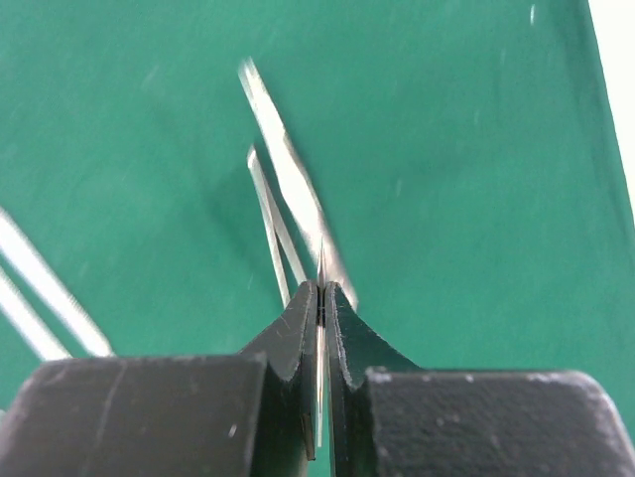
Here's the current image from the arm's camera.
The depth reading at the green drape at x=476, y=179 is 0.184 metres.
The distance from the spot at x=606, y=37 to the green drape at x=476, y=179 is 0.074 metres.
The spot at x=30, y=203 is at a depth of 0.199 metres.
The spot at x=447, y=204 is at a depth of 0.189 metres.
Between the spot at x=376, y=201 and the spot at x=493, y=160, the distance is 0.057 metres.
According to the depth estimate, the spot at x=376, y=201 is 0.190 metres from the camera.
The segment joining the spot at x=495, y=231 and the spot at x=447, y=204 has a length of 0.029 metres.
